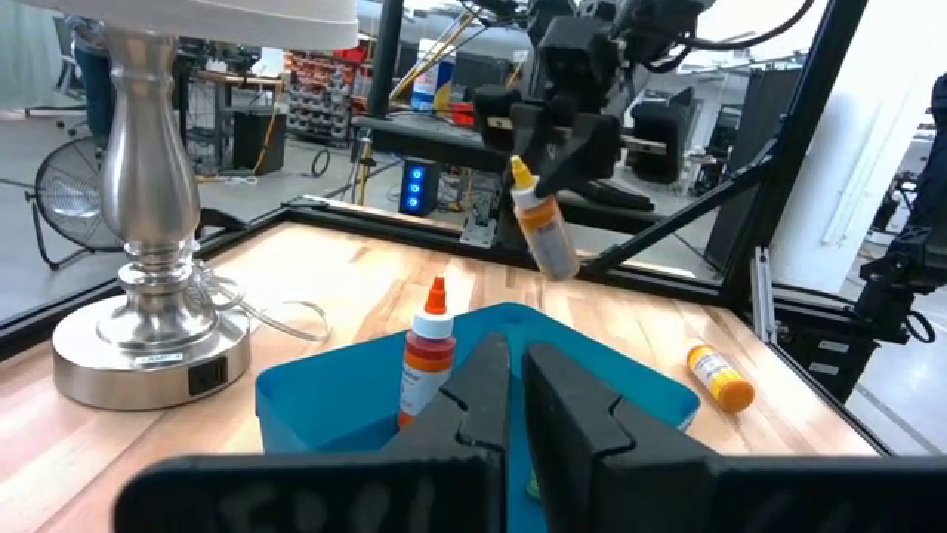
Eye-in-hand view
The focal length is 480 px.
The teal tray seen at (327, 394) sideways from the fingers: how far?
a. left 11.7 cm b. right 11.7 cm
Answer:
a. left 11.7 cm
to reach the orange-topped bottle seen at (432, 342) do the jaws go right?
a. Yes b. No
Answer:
b. No
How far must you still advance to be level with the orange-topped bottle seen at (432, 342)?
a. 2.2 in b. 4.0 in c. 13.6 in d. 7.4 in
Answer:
d. 7.4 in
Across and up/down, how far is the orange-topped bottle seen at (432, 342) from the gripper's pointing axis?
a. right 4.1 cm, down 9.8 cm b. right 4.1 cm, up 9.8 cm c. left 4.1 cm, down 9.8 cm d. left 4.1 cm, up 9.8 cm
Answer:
c. left 4.1 cm, down 9.8 cm
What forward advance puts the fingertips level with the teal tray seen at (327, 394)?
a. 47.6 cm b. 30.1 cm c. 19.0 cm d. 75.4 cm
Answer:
c. 19.0 cm
